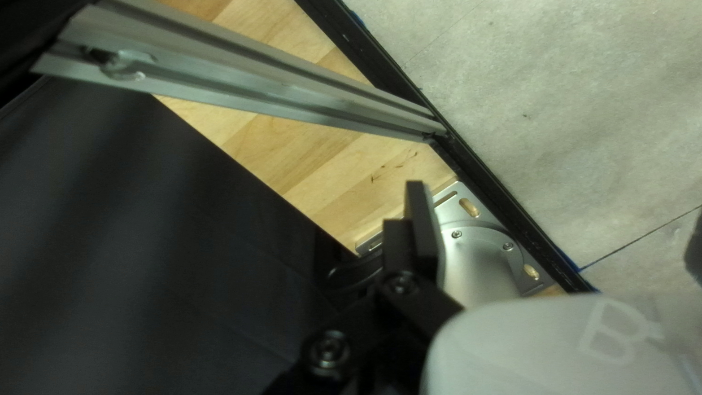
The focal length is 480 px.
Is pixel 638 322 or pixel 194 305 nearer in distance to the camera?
pixel 638 322

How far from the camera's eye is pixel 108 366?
0.375 meters

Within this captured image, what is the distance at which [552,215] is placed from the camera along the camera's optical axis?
1.512 feet

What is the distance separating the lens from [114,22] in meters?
0.125

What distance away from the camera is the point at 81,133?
0.454m

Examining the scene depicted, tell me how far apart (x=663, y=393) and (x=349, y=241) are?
417 mm

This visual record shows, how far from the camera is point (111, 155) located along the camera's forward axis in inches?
18.07

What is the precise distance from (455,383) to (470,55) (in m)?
0.327

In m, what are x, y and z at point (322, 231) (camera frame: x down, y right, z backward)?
(0.034, -0.029, -0.487)

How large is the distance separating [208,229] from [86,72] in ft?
1.288

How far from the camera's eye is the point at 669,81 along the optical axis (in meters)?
0.376

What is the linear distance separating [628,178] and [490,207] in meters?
0.130

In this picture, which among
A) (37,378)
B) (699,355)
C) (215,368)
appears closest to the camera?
(699,355)

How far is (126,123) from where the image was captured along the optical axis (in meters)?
0.461

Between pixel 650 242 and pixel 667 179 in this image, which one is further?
pixel 650 242

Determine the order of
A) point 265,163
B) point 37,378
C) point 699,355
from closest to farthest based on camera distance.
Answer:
point 699,355, point 37,378, point 265,163

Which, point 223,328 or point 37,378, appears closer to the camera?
point 37,378

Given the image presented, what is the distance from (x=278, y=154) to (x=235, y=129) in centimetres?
4.1

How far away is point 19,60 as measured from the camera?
0.344 ft

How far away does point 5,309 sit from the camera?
33.9cm

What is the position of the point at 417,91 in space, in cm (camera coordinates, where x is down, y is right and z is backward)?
(-8.4, 5.3, -37.6)

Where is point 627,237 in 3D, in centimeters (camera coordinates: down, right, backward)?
(4.0, 27.9, -48.1)

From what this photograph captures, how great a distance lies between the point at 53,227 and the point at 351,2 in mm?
290
